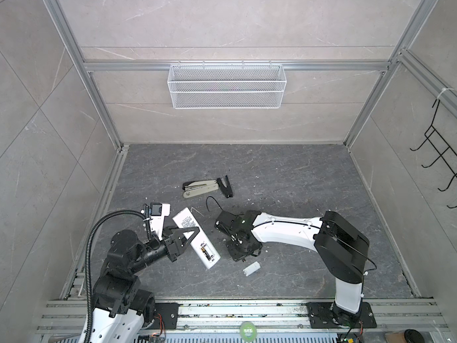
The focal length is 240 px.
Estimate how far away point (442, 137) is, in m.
0.745
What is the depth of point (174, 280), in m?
0.821
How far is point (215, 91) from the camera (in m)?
0.898
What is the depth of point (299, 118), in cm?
115.1
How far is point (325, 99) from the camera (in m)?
1.073
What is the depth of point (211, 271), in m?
0.835
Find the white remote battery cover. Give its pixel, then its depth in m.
(252, 268), 0.846 m
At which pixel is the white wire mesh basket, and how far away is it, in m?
(188, 89), 0.898 m
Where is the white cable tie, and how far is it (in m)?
(444, 89), 0.709 m
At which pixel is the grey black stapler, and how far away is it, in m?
(192, 188), 1.036 m
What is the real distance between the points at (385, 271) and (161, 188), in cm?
90.4
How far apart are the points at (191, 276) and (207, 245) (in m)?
0.232
